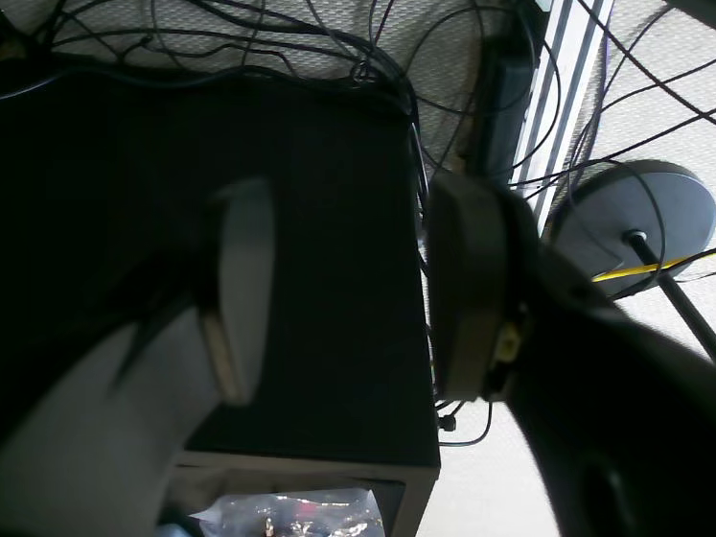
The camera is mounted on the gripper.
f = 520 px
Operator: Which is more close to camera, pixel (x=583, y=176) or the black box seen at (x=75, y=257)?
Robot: the black box seen at (x=75, y=257)
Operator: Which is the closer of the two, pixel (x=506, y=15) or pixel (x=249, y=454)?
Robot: pixel (x=249, y=454)
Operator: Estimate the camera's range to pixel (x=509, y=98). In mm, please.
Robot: approx. 560 millimeters
